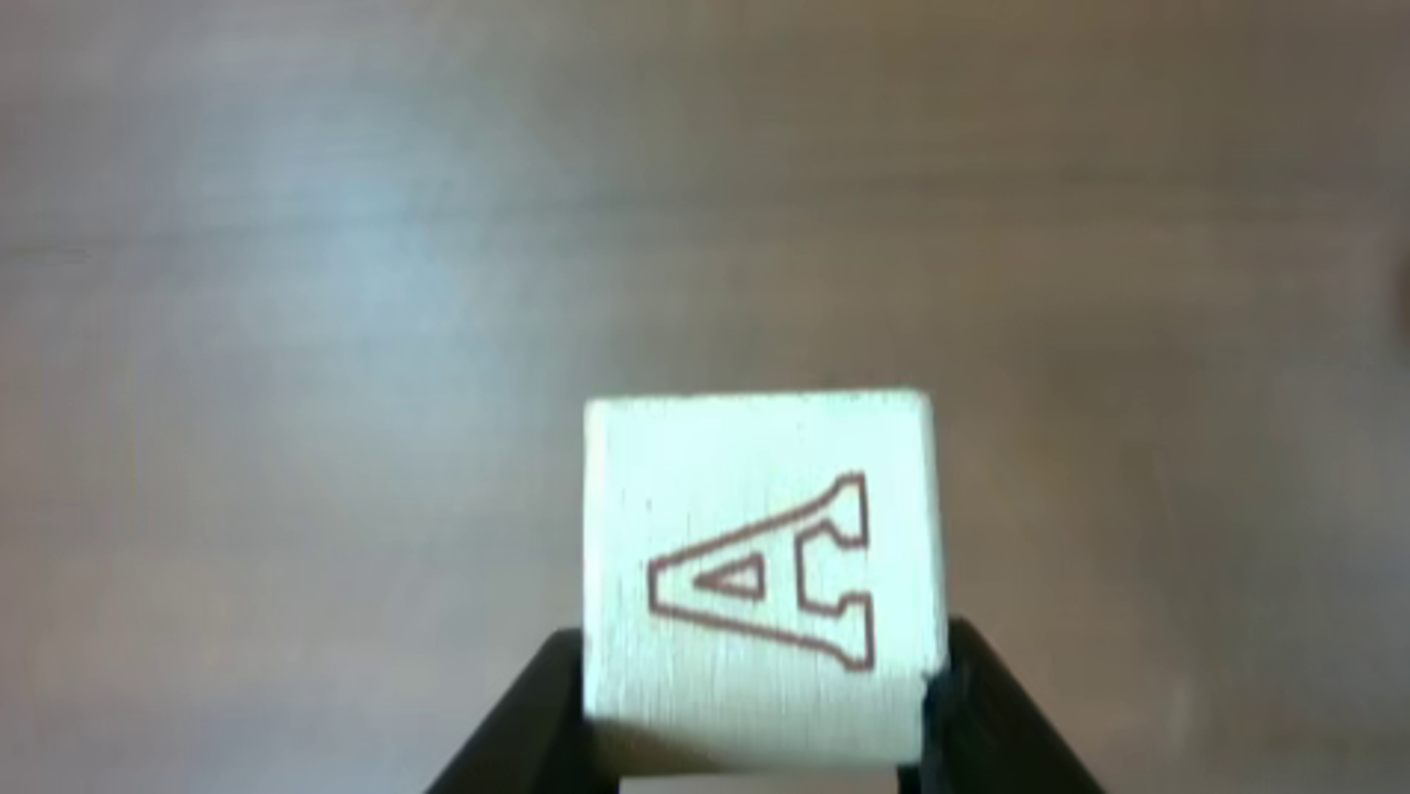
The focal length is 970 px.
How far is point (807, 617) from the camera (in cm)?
8.4
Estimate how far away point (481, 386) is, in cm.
28.0
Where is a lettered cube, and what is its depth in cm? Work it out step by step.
Pixel: (768, 579)
Endpoints: (761, 396), (767, 769)
Apparent span = √((767 − 761)² + (769 − 396)²) = 373 px
Physical span ≈ 3.2 cm
Depth = focal length × physical span ÷ apparent span = 970 × 3.2 ÷ 373 = 8.3 cm
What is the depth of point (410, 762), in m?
0.29
